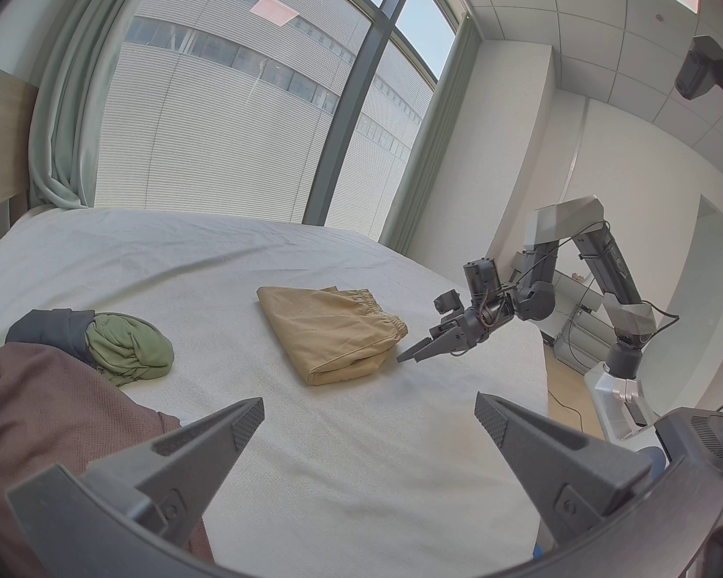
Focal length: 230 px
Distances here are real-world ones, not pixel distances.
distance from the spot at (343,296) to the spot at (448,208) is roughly 1.9 metres
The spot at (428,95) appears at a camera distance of 1.7 metres.
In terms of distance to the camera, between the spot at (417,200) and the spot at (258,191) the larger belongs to the spot at (417,200).
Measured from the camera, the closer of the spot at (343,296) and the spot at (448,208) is the spot at (343,296).
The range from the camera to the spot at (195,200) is 1.0 metres.
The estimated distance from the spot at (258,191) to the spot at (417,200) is 1.4 metres.
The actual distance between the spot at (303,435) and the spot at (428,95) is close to 2.6 metres.
